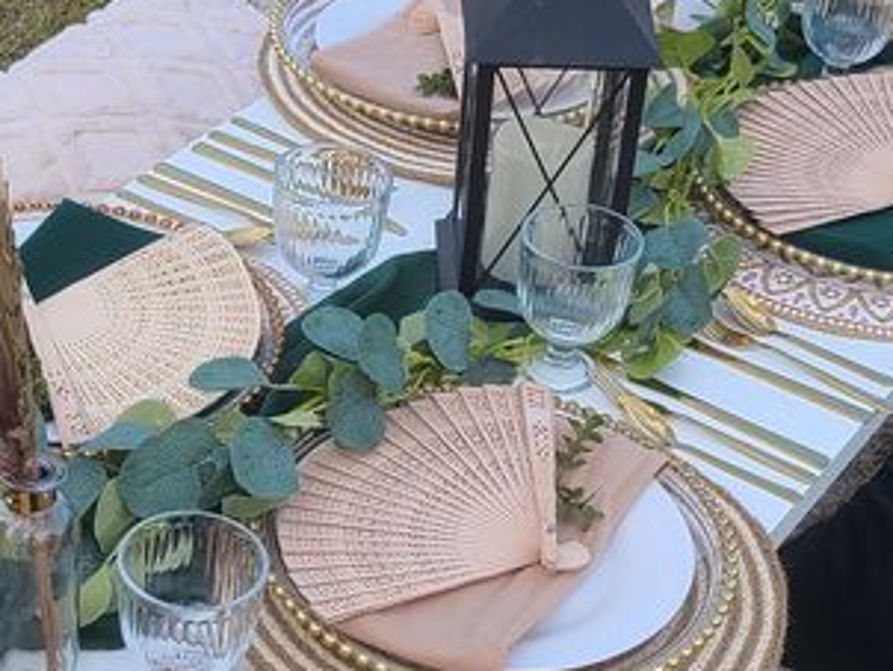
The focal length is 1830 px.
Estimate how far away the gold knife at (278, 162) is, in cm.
159.6
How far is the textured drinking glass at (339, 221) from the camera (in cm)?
139.6
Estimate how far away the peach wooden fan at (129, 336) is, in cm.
129.3
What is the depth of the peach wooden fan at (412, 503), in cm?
118.1
